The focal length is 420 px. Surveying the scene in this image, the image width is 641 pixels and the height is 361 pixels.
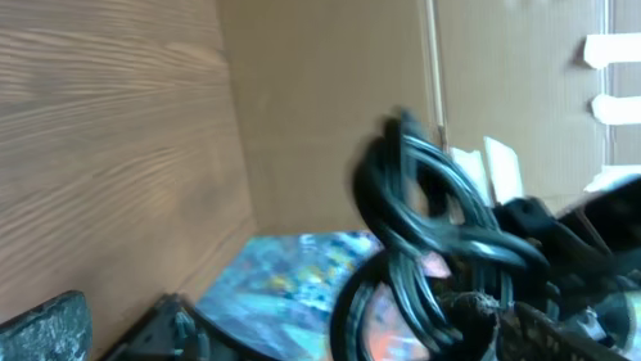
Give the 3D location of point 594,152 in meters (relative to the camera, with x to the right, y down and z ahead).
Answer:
(0.529, -0.055, 0.829)

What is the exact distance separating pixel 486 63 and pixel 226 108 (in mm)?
535

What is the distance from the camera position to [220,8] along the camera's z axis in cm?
88.7

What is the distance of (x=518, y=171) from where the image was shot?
2.839 feet

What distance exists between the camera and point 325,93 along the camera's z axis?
2.933ft

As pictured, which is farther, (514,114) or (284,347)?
(284,347)

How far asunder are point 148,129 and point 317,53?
417mm

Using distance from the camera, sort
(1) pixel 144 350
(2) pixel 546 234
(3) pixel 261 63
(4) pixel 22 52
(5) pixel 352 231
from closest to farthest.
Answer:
(2) pixel 546 234
(4) pixel 22 52
(1) pixel 144 350
(3) pixel 261 63
(5) pixel 352 231

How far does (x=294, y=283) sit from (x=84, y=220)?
0.657 m

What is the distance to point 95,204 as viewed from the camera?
483 millimetres

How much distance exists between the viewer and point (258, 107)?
92.7 cm

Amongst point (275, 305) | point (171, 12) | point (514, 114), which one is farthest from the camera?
point (275, 305)

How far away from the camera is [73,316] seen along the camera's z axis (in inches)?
3.36

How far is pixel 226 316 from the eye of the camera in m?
1.116

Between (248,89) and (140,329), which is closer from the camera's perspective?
(140,329)

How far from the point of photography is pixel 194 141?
0.734 meters

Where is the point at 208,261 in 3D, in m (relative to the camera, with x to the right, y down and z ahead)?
(-0.203, 0.146, 0.752)

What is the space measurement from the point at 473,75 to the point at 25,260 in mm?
789

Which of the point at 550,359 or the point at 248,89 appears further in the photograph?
the point at 248,89

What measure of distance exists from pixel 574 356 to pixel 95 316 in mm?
515

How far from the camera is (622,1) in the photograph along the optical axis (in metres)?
0.754

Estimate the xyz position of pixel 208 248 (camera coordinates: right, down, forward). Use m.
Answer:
(-0.205, 0.124, 0.756)

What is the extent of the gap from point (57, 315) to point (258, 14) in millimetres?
886
